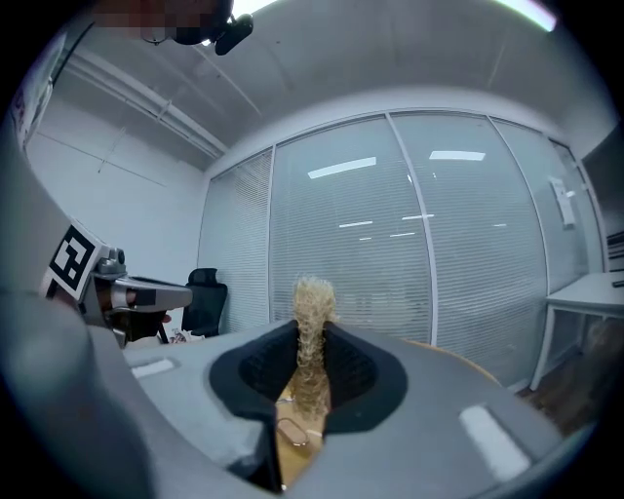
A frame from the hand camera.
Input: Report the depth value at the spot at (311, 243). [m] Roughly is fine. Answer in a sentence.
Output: The distance between the lens and the spot at (311, 243) is 1.02 meters.
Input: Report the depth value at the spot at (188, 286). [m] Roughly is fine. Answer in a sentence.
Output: The distance between the lens and the spot at (188, 286) is 1.21 meters.
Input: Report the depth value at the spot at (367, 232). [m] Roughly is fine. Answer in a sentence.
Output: The distance between the lens and the spot at (367, 232) is 0.89 meters.
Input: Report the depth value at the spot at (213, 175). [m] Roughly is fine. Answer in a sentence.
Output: The distance between the lens and the spot at (213, 175) is 1.67 meters.
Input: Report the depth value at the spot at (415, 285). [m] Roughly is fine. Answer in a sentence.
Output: The distance between the lens and the spot at (415, 285) is 0.74 meters.
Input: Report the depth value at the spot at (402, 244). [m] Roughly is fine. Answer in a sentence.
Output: The distance between the lens and the spot at (402, 244) is 0.80 meters.
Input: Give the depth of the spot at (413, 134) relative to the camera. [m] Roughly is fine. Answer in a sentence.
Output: The estimated depth of the spot at (413, 134) from the camera is 0.85 meters.
